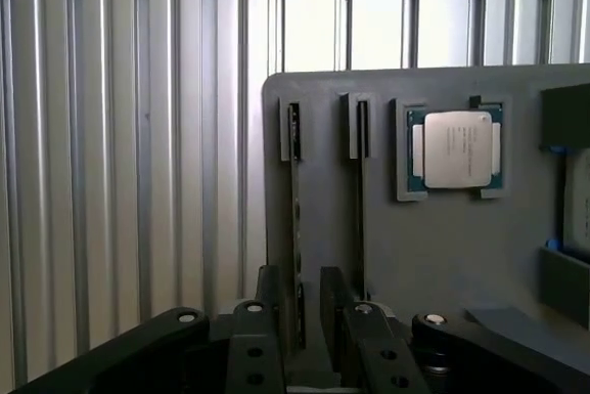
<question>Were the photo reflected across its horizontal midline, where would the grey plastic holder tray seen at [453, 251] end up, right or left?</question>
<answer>right</answer>
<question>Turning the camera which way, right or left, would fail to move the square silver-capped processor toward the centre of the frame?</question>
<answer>left</answer>
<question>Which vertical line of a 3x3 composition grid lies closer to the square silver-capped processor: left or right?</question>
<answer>right</answer>
